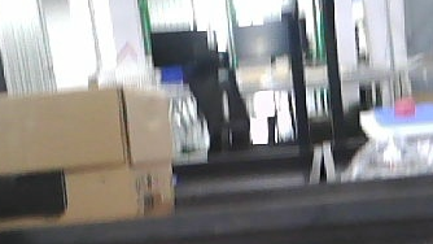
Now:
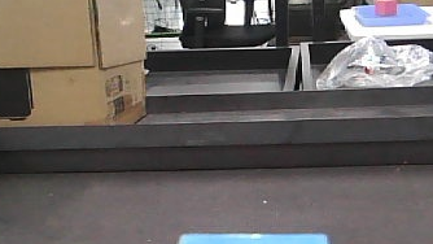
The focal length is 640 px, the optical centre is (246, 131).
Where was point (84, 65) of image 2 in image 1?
[115, 164]
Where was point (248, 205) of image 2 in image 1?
out of view
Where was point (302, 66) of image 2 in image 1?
[325, 165]
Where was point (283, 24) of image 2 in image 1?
[304, 131]
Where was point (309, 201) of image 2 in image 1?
out of view
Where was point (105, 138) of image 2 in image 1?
[136, 230]
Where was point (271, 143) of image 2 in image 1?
[297, 226]
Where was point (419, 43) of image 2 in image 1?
out of view
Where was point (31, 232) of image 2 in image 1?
out of view
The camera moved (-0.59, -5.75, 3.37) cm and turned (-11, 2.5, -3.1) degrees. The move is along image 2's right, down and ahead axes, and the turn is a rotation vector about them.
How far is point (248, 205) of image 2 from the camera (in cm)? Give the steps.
In image 1: out of view, so can't triangulate
Estimated depth ≈ 83.0 cm
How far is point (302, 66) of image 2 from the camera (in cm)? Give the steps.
In image 1: (325, 165)
Lens distortion: small
Corrected for the turn = (325, 165) rotated by (11, -2.5, 3.1) degrees = (299, 45)
Disparity in y = 45 - 66 = -21 px
Pixels from centre = 45 - 131 = -86 px
Depth = (focal length * move down - pixels from centre * move ahead) / disparity = (640 * (-5.75) - (-86) * 3.37) / (-21) = (-3680 - (-289.82)) / (-21) = -3390.18 / (-21) = 161.4 cm
